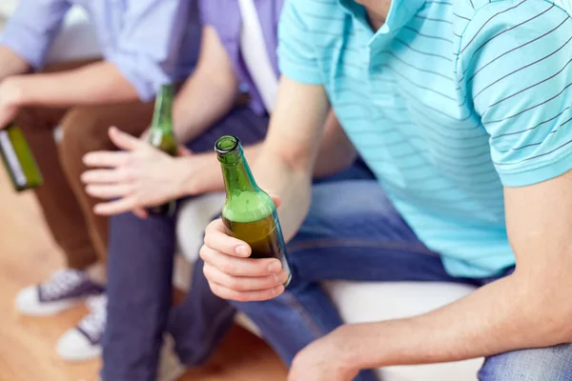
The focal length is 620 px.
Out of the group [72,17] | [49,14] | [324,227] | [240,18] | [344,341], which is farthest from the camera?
[72,17]

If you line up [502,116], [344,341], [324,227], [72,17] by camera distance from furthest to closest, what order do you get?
[72,17] → [324,227] → [344,341] → [502,116]

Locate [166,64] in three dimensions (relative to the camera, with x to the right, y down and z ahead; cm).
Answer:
(-26, -28, 137)

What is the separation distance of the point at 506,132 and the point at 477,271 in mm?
326

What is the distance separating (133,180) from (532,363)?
0.75 meters

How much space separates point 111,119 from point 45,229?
0.78 metres

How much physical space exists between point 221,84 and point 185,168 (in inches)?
10.9

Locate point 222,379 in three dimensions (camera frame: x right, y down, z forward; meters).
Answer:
(-0.14, 0.43, 1.40)

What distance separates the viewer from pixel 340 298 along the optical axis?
3.42 ft

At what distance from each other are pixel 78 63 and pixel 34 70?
4.6 inches

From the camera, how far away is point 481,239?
0.94 meters

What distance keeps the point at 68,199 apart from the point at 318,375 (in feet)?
3.59

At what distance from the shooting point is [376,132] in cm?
93

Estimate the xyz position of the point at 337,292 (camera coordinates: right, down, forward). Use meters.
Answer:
(0.09, 0.17, 1.05)

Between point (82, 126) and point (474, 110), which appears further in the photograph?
point (82, 126)

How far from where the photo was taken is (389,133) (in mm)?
914

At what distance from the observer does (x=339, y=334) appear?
0.85 m

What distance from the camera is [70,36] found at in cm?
165

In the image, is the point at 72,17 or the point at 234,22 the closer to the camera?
the point at 234,22

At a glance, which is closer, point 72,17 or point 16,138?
point 16,138

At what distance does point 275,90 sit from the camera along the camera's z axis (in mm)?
1258

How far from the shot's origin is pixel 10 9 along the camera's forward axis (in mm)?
2676

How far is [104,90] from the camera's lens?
4.52 feet
